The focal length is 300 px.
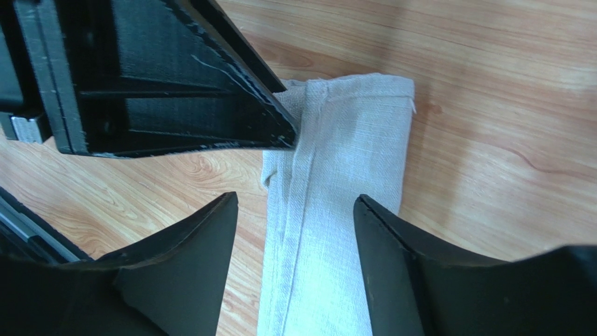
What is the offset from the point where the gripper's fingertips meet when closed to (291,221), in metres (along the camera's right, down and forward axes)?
(-0.001, 0.017, 0.037)

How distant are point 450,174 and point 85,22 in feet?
0.597

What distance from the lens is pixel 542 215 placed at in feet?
0.513

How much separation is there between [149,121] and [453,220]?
0.168 metres

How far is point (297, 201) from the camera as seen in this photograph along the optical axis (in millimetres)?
181

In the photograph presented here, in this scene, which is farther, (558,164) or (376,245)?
(558,164)

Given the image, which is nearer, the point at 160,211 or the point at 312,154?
the point at 312,154

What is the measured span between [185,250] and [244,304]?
7.42 inches

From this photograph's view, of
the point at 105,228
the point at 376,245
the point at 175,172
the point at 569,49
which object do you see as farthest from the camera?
the point at 105,228

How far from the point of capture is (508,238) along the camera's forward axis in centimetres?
16.4

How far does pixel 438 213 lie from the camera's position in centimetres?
17.8

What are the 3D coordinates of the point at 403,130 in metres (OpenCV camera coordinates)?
(0.058, -0.019, 0.162)

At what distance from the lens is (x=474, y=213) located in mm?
170

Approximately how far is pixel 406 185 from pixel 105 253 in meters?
0.321

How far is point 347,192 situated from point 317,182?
0.018m

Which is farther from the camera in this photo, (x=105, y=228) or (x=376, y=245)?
(x=105, y=228)

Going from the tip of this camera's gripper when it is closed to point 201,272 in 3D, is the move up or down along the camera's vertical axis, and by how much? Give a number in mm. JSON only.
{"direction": "down", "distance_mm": 17}

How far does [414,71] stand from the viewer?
175 mm

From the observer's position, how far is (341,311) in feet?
0.621

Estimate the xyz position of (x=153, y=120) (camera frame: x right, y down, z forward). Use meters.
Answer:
(-0.056, -0.018, 0.119)

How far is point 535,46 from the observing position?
0.150 metres

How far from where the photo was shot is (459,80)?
6.51 inches

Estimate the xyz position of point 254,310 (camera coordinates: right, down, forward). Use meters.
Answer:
(-0.033, 0.118, 0.246)

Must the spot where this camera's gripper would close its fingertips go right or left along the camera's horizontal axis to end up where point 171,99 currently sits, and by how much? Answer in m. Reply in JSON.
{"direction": "left", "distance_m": 0.047}

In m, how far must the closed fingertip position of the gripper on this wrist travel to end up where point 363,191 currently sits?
0.044

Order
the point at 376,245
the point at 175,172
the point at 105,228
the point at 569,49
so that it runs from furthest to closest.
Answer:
1. the point at 105,228
2. the point at 175,172
3. the point at 569,49
4. the point at 376,245
